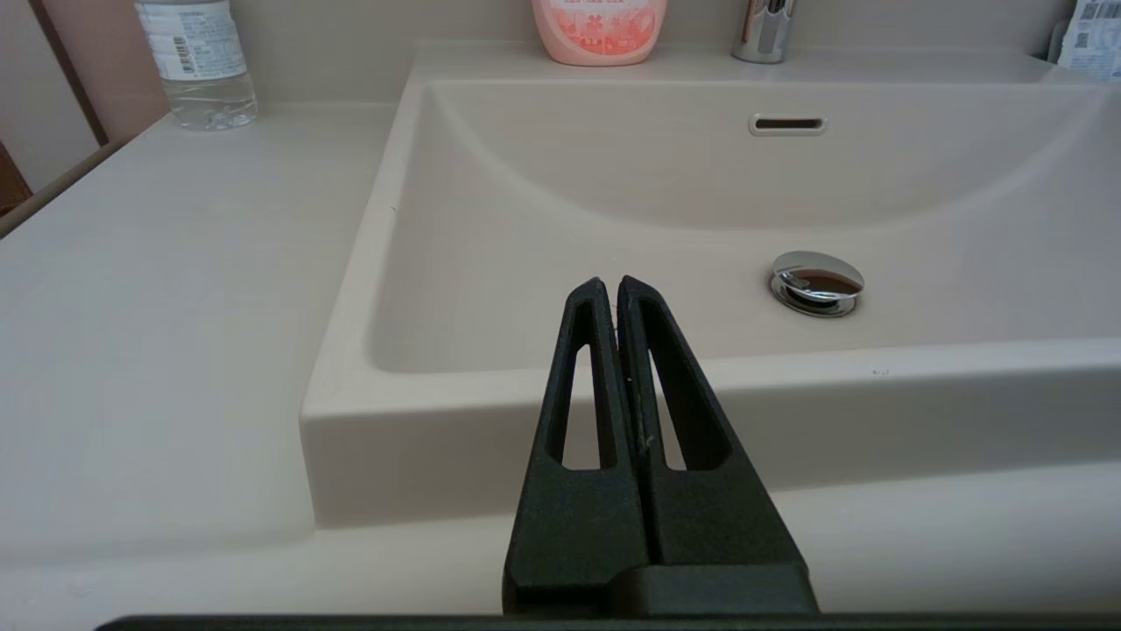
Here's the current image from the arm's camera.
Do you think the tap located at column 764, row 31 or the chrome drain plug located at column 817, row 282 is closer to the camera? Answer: the chrome drain plug
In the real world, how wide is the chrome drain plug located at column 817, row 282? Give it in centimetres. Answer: 6.5 cm
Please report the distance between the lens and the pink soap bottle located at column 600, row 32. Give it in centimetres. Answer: 44.6 cm
